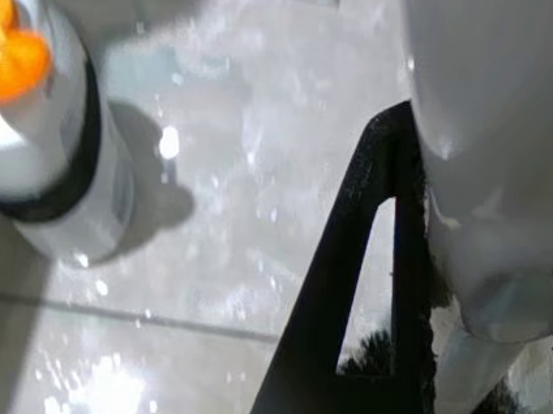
Q: Which of the orange cap at pixel [4, 64] and the spot at [137, 93] is the camera farther from?
A: the spot at [137, 93]
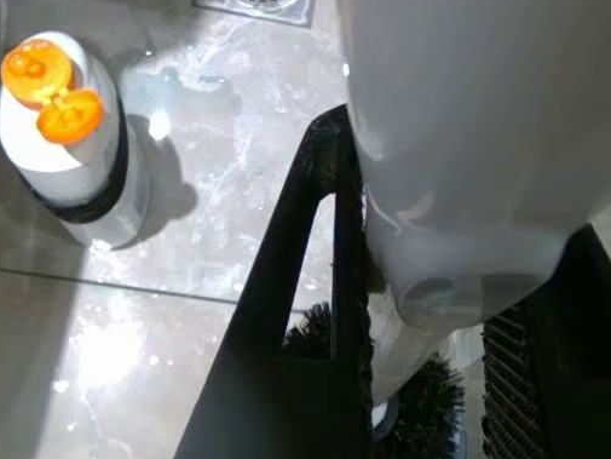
Q: Which of the orange cap at pixel [73, 115] and the spot at [78, 275] is the camera farther from?
A: the spot at [78, 275]
